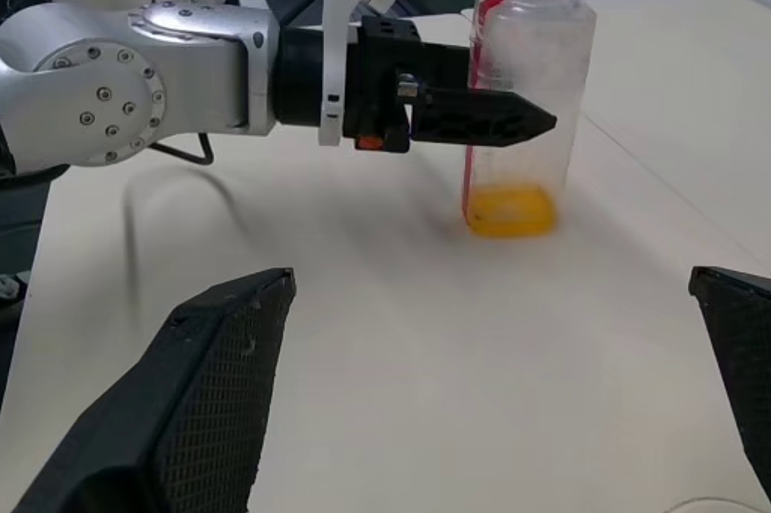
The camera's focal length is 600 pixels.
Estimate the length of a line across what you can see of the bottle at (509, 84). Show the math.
Actual span: about 5.9 cm
Endpoints: (470, 79), (582, 94)
Span in the image = sqrt((582 - 470)^2 + (94 - 79)^2) = 113 px
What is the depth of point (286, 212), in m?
0.36
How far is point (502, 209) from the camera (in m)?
0.35
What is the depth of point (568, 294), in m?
0.32
